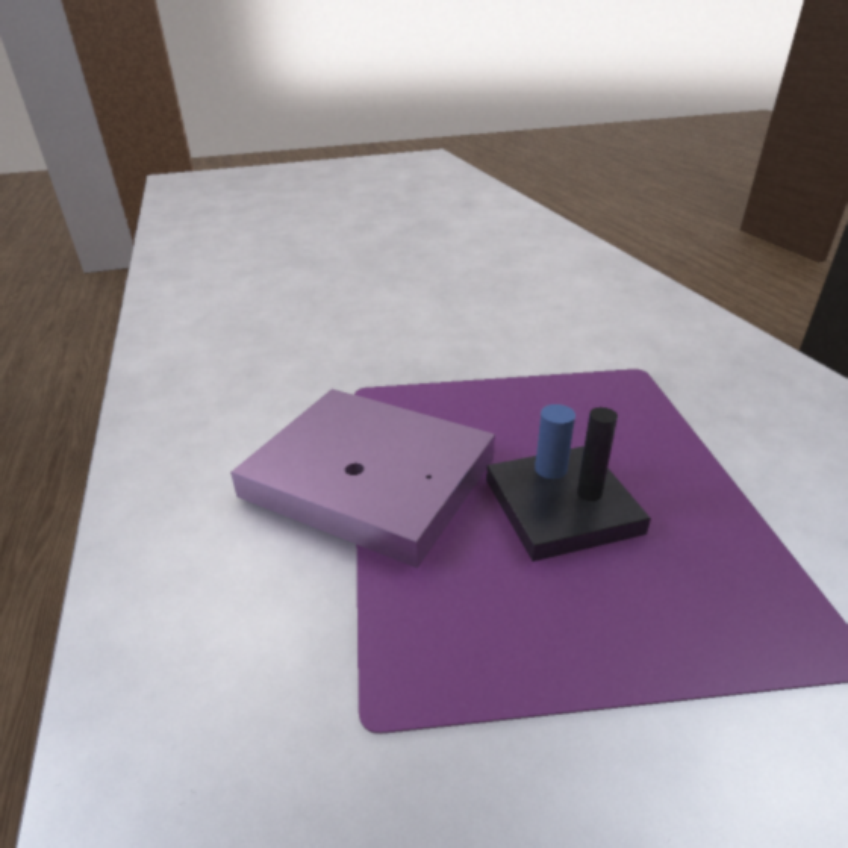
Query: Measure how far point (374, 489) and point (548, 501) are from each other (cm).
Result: 11.0
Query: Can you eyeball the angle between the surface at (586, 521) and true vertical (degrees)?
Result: 90
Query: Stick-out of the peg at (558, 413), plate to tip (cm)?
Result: 4.5
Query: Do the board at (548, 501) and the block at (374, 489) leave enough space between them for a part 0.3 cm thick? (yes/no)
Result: yes
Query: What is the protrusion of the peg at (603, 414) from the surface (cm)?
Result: 6.1
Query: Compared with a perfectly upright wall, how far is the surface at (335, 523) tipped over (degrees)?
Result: 0
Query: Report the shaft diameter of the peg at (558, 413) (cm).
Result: 2.1
